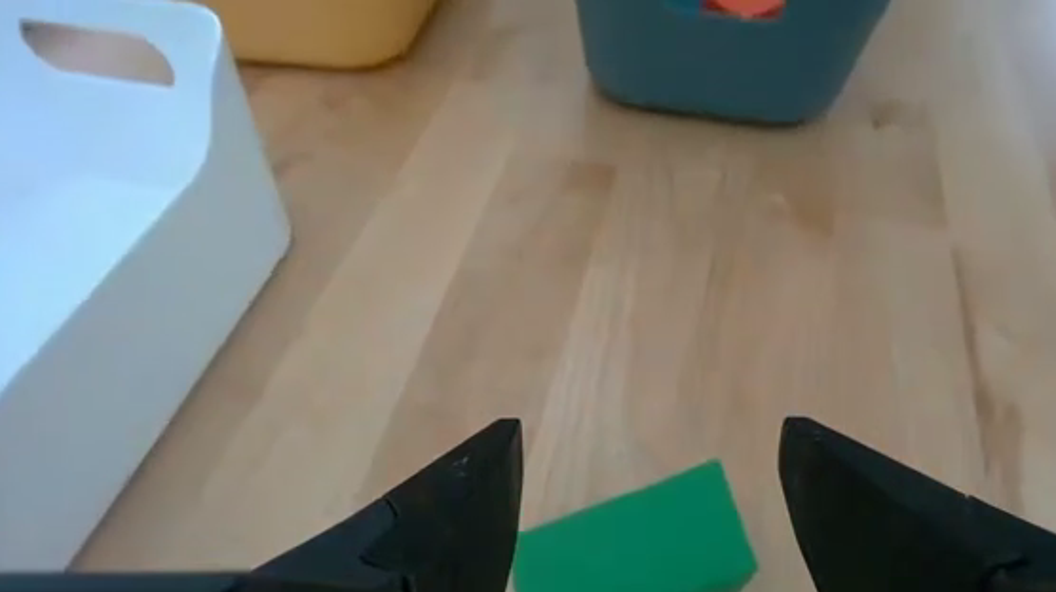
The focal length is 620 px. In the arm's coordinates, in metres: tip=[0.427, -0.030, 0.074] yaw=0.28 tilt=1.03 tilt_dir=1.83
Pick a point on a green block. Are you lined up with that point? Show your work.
Green block: at (642, 556)
Going straight down, the gripper lands at: (621, 572)
Gap right in the image: about 0.005 m
Gap up in the image: about 0.004 m
Image right, in the arm's axes = (cos(yaw), sin(yaw)) = (cos(0.28), sin(0.28)) = (0.961, 0.276)
Image up, in the arm's axes = (-sin(yaw), cos(yaw)) = (-0.276, 0.961)
Move = gap right * image right + gap up * image up = 0.005 * (0.961, 0.276) + 0.004 * (-0.276, 0.961) = (0.004, 0.005) m
Goal = tip + move = (0.427, -0.030) + (0.004, 0.005) = (0.431, -0.025) m
Length of the move = sqrt(0.004^2 + 0.005^2) = 0.006 m
Lined up (within 0.02 m)? 0.006 < 0.02, so yes
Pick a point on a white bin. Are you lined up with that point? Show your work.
White bin: at (156, 217)
Going straight down, the gripper lands at: (621, 572)
Gap right in the image: about -0.130 m
Gap up in the image: about 0.082 m
Image right, in the arm's axes = (cos(yaw), sin(yaw)) = (cos(0.28), sin(0.28)) = (0.961, 0.276)
Image up, in the arm's axes = (-sin(yaw), cos(yaw)) = (-0.276, 0.961)
Move = gap right * image right + gap up * image up = -0.130 * (0.961, 0.276) + 0.082 * (-0.276, 0.961) = (-0.148, 0.043) m
Goal = tip + move = (0.427, -0.030) + (-0.148, 0.043) = (0.279, 0.013) m
Length of the move = sqrt((-0.148)^2 + 0.043^2) = 0.154 m
Lined up (within 0.02 m)? 0.154 >= 0.02, so no
